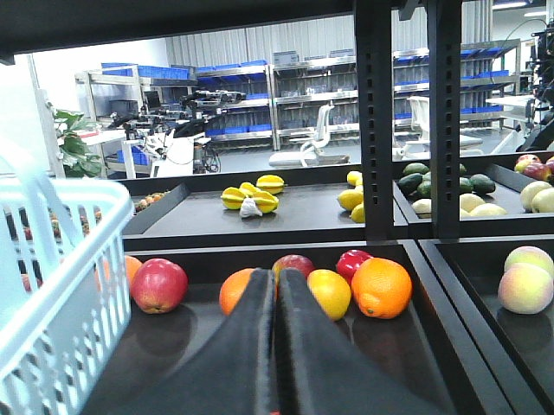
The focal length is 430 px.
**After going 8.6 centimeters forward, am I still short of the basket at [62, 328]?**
Yes.

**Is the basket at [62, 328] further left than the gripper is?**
Yes.

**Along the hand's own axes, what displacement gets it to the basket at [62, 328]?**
Left: 15.0 centimeters, down: 12.6 centimeters, forward: 14.9 centimeters.

